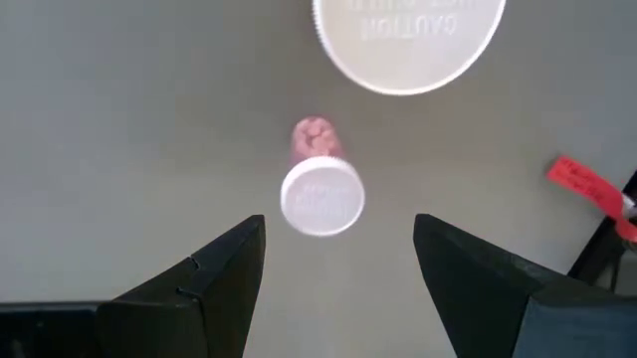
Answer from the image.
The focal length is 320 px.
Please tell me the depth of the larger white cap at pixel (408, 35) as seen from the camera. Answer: Close to 7.8 centimetres.
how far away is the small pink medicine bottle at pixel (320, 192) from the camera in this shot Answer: Around 10.3 centimetres.
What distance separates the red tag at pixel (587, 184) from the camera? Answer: Depth: 16.8 centimetres.
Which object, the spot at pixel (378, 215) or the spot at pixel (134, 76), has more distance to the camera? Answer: the spot at pixel (378, 215)
